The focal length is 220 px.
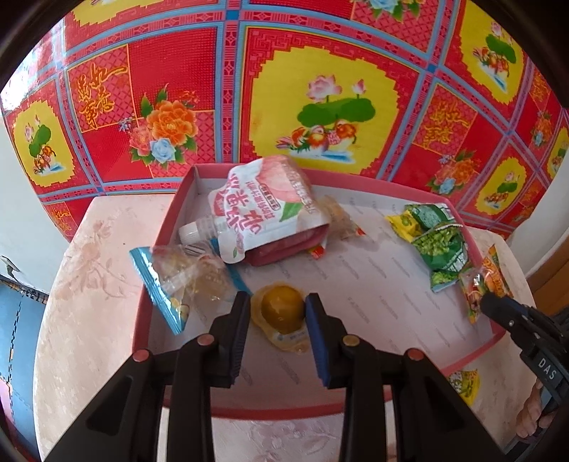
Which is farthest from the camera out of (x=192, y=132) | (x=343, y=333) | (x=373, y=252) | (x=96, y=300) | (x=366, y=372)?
(x=373, y=252)

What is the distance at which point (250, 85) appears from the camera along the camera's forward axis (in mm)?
119

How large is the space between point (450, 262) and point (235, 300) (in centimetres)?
17.6

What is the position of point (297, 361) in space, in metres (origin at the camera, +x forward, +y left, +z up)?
(0.113, -0.013, -0.070)

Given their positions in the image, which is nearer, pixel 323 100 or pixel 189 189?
pixel 323 100

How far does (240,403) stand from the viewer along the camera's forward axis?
0.311ft

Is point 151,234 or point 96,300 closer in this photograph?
point 96,300

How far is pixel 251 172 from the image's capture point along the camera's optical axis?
0.497ft

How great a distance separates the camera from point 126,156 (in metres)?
0.149

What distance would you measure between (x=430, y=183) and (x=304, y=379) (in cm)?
22.3

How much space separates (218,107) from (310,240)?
11.5cm

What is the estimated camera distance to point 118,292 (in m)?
0.121

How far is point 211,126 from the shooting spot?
14.1cm

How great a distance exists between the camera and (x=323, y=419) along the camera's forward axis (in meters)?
0.092

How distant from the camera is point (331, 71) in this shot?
11.0 cm

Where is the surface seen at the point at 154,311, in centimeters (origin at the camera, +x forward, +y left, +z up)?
(10.4, 6.7, -3.9)

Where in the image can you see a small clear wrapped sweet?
(341, 224)
